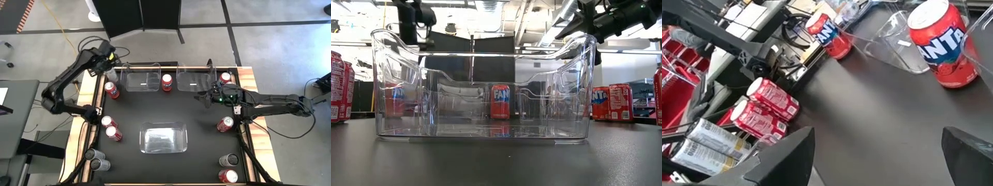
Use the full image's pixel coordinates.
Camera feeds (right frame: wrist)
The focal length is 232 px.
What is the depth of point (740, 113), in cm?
50.8
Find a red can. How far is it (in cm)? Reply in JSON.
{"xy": [942, 36], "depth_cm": 27.9}
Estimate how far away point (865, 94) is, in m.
0.481
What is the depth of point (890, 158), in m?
0.349
